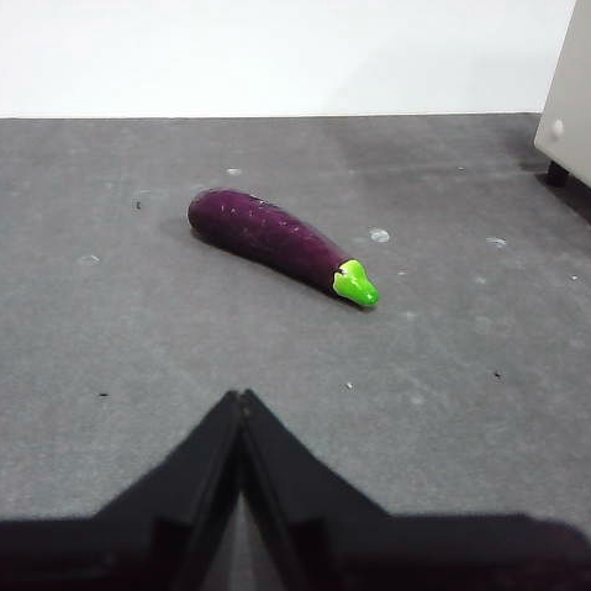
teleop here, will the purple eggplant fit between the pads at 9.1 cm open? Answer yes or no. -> Yes
